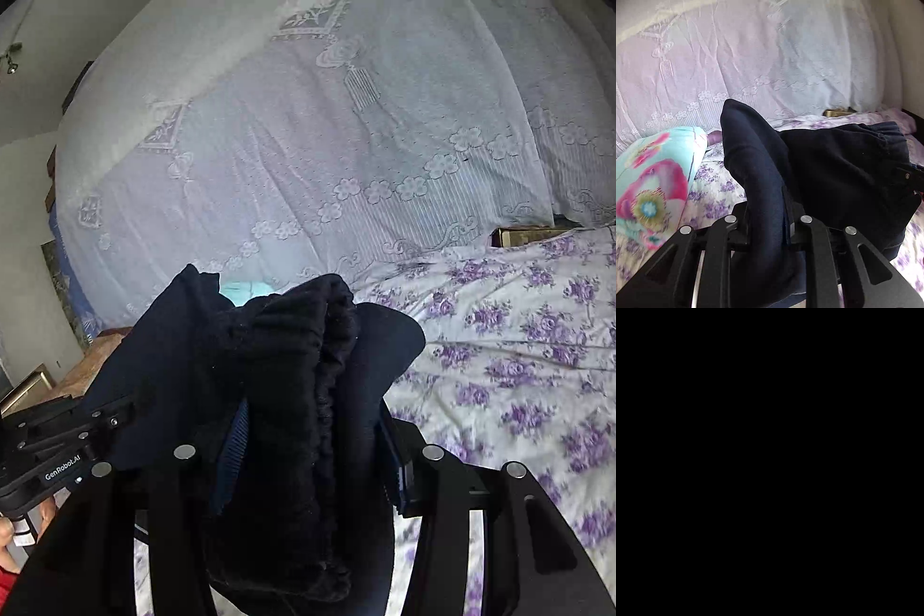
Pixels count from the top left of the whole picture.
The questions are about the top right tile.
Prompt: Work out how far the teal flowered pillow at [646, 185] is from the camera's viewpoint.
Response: 0.226 meters

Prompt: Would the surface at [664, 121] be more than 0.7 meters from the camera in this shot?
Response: no

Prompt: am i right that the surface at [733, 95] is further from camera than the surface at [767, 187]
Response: yes

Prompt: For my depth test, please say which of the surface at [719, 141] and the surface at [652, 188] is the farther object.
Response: the surface at [719, 141]

